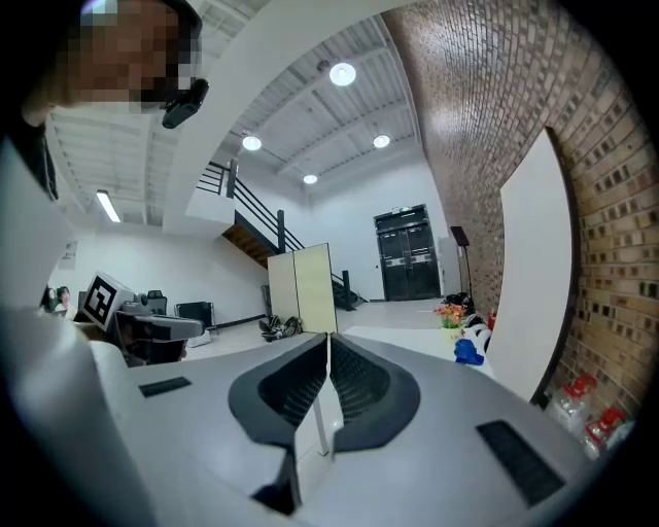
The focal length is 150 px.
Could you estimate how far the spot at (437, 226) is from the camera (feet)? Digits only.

15.1

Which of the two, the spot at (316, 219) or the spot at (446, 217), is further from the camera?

spot at (316, 219)

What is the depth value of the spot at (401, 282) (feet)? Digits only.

17.3

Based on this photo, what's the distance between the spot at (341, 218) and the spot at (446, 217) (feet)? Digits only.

13.1

